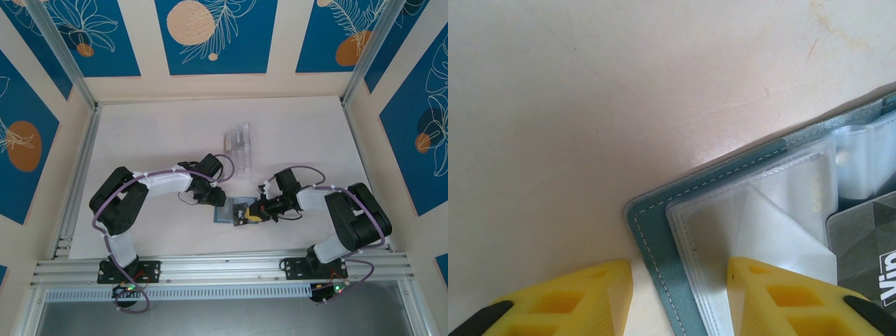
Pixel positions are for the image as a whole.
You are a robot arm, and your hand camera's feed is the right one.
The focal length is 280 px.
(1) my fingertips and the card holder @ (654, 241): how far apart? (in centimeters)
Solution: Approximately 1.4 centimeters.
